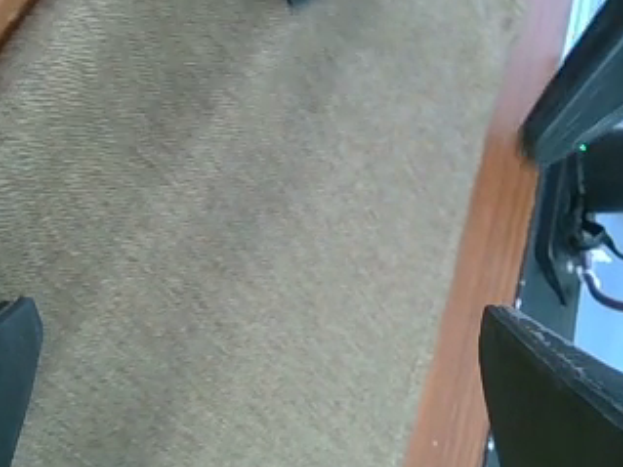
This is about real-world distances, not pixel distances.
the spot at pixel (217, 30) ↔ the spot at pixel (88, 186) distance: 6.6 cm
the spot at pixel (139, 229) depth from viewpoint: 18.7 cm
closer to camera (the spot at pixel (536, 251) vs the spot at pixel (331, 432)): The spot at pixel (331, 432)
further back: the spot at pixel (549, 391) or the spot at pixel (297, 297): The spot at pixel (297, 297)
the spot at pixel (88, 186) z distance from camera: 17.3 cm
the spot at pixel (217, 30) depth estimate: 21.3 cm
